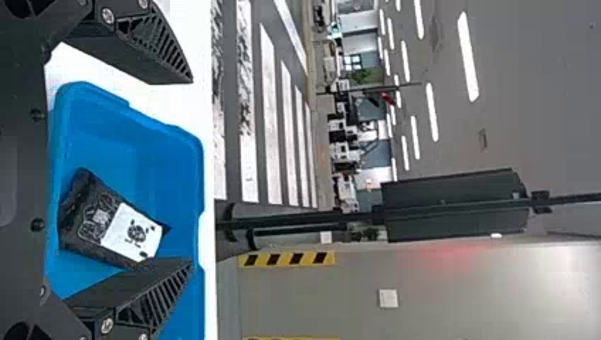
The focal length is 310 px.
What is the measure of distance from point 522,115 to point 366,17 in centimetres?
715.3

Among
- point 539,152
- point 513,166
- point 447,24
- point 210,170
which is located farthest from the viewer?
point 447,24

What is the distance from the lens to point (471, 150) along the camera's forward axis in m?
4.687

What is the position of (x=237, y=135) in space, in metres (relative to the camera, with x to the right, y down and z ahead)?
(-0.613, -0.301, 2.784)

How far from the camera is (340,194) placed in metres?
9.325

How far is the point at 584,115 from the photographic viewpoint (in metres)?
2.270

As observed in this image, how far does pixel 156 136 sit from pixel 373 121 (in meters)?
8.982

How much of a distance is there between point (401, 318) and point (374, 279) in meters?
0.318

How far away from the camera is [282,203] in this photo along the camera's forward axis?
3958 millimetres

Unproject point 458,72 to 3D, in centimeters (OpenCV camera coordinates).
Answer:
(253.8, -158.6, 507.0)

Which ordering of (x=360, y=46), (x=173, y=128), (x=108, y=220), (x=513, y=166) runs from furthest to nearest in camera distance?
(x=360, y=46)
(x=513, y=166)
(x=173, y=128)
(x=108, y=220)

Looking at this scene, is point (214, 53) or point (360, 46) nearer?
point (214, 53)

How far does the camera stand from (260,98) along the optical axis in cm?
342.9

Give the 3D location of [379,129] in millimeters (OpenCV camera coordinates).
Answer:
(2211, -1168, 9227)

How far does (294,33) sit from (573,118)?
4677mm

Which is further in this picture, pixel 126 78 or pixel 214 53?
pixel 214 53

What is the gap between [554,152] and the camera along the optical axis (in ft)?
8.709

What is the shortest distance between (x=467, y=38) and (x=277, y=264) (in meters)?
4.262

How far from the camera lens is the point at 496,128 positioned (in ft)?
12.324

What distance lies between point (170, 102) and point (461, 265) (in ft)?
7.474

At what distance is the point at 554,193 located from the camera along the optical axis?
2.699m

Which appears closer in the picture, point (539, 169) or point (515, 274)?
point (515, 274)

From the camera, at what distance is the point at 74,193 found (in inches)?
13.44
